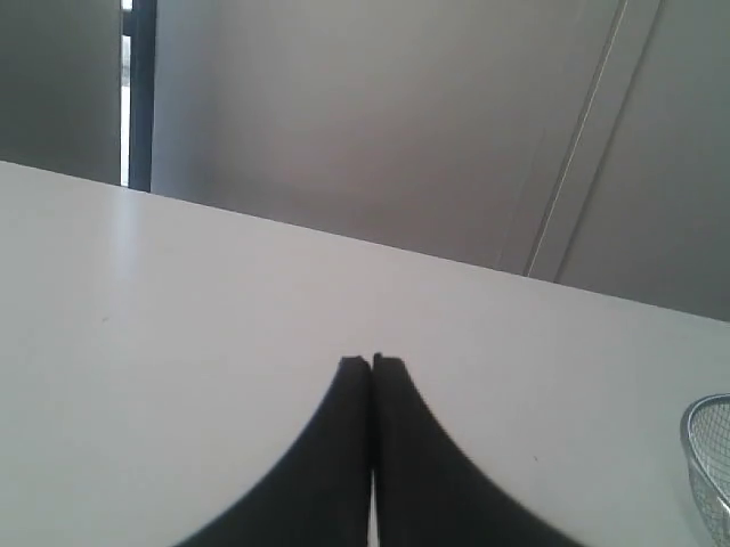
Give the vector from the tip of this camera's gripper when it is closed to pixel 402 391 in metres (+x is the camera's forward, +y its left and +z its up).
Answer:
(-0.021, -0.005, 0.007)

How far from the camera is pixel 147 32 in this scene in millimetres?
874

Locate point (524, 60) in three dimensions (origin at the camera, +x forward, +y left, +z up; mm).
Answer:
(870, -248, 288)

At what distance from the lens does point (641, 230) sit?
3.052 ft

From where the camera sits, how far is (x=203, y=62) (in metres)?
0.916

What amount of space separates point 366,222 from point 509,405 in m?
0.544

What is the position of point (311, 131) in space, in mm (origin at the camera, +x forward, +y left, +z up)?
(942, 85, 196)

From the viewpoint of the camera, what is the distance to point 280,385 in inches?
17.26

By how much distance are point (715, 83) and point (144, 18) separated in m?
0.860

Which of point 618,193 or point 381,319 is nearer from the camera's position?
point 381,319

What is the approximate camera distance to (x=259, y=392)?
42.6 cm

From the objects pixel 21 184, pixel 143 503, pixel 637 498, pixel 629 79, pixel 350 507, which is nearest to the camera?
pixel 350 507

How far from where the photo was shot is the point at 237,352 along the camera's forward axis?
18.45 inches

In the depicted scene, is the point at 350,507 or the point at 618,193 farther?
the point at 618,193

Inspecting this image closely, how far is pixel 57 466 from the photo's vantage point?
12.79 inches

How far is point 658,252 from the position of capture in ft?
3.085

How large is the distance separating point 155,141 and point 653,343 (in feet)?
2.679

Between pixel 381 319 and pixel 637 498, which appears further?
pixel 381 319

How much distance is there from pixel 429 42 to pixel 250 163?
35.6 centimetres

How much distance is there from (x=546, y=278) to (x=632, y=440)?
1.749ft

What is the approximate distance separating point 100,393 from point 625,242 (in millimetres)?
834

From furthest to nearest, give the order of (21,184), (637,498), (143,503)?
1. (21,184)
2. (637,498)
3. (143,503)

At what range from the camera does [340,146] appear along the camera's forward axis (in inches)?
37.28

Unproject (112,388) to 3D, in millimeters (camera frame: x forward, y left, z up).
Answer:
(396, 175, -98)

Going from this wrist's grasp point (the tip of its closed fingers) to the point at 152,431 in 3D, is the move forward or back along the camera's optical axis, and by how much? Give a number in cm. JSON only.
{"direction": "forward", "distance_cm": 24.7}

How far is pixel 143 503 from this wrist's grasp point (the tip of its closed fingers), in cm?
25.6

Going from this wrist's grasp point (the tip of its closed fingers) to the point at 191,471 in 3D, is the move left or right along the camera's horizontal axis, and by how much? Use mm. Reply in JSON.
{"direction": "left", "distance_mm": 106}
